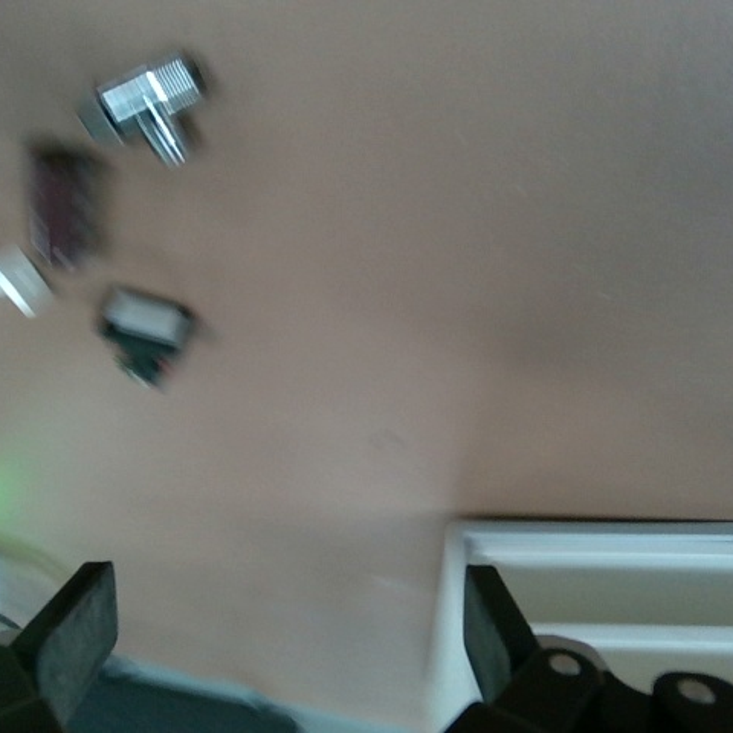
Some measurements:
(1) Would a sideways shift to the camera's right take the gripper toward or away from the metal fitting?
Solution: away from
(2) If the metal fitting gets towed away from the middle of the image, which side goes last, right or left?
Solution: right
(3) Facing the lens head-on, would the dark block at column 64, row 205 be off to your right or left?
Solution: right
